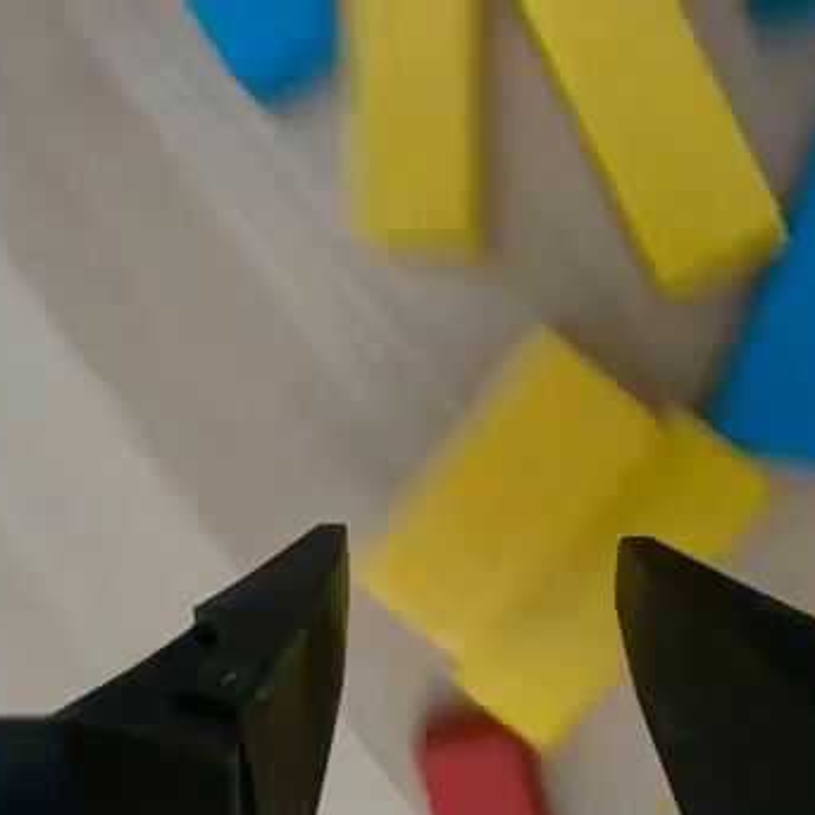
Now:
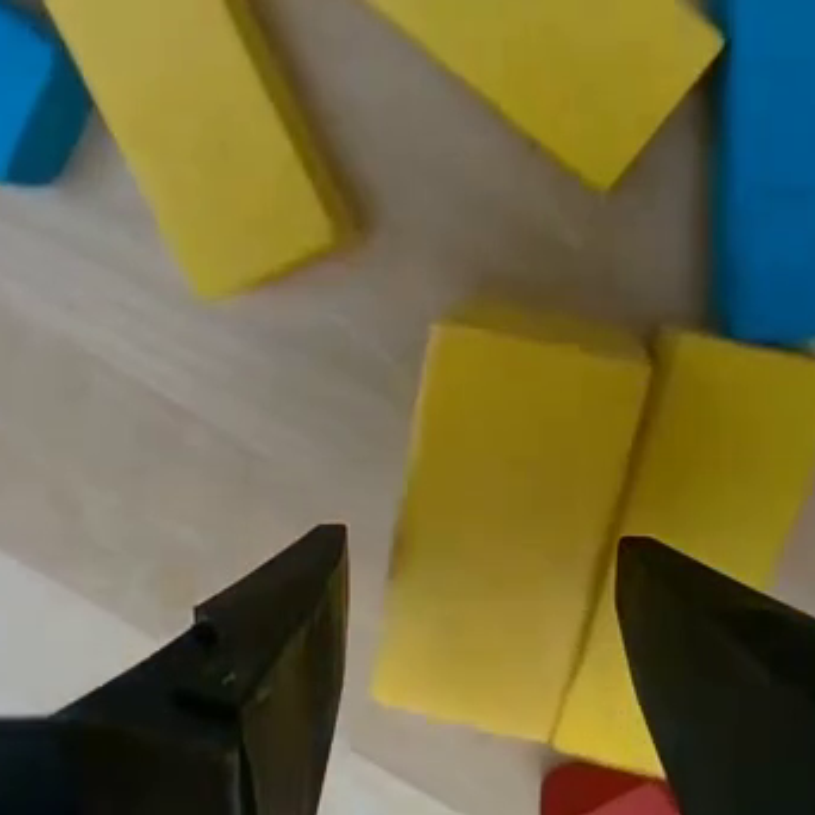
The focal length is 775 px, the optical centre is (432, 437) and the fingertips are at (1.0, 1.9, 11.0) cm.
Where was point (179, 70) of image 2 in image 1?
[415, 70]
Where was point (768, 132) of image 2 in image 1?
[789, 296]
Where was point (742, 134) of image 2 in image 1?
[774, 299]
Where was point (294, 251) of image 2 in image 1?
[431, 225]
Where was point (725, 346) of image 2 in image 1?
[703, 432]
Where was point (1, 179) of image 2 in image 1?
[242, 85]
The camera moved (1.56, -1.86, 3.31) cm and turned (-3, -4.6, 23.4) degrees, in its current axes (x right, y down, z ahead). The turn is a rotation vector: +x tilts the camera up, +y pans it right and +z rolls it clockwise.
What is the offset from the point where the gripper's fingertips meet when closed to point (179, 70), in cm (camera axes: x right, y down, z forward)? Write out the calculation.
Same point in image 1: (415, 70)
Lens distortion: small
With the camera's turn undone = (415, 70) rotated by (3, 4.6, -23.4) degrees = (320, 48)
Parallax in x = 320 - 179 = 141 px
Pixels from centre = 320 - 432 = -112 px
Depth = (focal length × move right - pixels from centre × move ahead) / parallax = (775 × 1.56 - (-112) × 3.31) / 141 = (1209 - (-370.72)) / 141 = 1579.72 / 141 = 11.2 cm
Right of the camera = (x - centre x) × depth / focal length = (179 - 432) × 11.2 / 775 = -3.7 cm
Down from the camera = (y - centre y) × depth / focal length = (70 - 437) × 11.2 / 775 = -5.3 cm
From the fingertips = (right, down, depth) - fingertips = (-3.7, -5.3, 11.2) - (1.0, 1.9, 11.0) = (-4.7, -7.2, 0.2) cm
Between the fingers? no
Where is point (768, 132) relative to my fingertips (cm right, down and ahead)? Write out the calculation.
Same point in image 1: (789, 296)
Lens distortion: small
With the camera's turn undone = (789, 296) rotated by (3, 4.6, -23.4) degrees = (772, 98)
Parallax in y = 98 - 132 = -34 px
Pixels from centre = 98 - 437 = -339 px
Depth = (focal length × move down - pixels from centre × move ahead) / parallax = (775 × (-1.86) - (-339) × 3.31) / (-34) = (-1441.5 - (-1122.09)) / (-34) = -319.41 / (-34) = 9.4 cm
Right of the camera = (x - centre x) × depth / focal length = (768 - 432) × 9.4 / 775 = 4.1 cm
Down from the camera = (y - centre y) × depth / focal length = (132 - 437) × 9.4 / 775 = -3.7 cm
From the fingertips = (right, down, depth) - fingertips = (4.1, -3.7, 9.4) - (1.0, 1.9, 11.0) = (3.1, -5.6, -1.6) cm
Between the fingers? no
